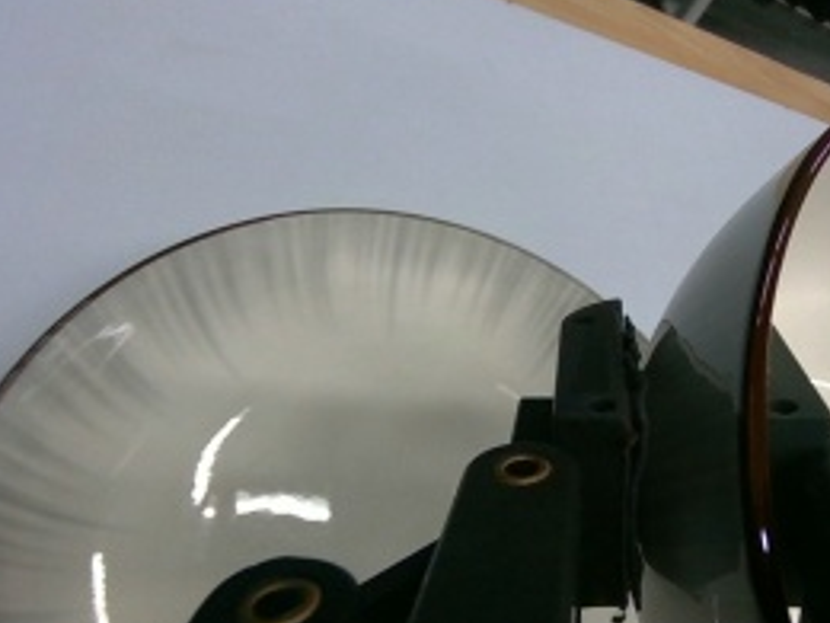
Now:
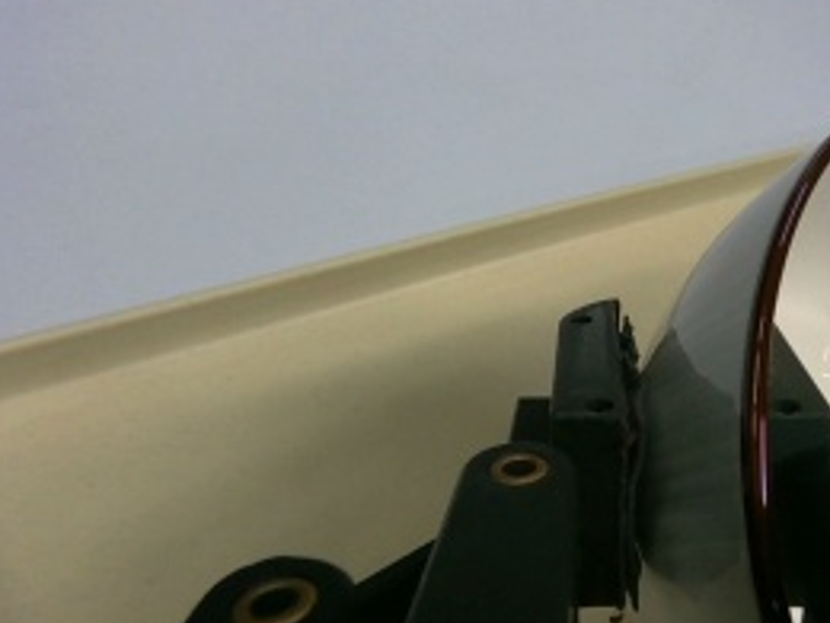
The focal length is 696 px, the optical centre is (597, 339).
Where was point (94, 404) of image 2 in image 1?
hidden
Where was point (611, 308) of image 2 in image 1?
on the gripper
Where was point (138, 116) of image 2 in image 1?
hidden
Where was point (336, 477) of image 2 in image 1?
out of view
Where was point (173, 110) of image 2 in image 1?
hidden
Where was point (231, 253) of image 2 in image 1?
hidden
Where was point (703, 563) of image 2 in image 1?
on the gripper
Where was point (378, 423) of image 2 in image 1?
out of view
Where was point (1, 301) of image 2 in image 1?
hidden
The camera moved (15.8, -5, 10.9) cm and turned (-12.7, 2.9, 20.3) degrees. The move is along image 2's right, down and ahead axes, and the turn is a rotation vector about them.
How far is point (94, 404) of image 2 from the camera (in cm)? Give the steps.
Same point in image 1: hidden, so can't triangulate
Depth by eye ≈ 15.5 cm
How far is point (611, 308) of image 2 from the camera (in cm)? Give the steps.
Same point in image 1: it moves with the camera, so can't triangulate
Depth by eye ≈ 11.4 cm
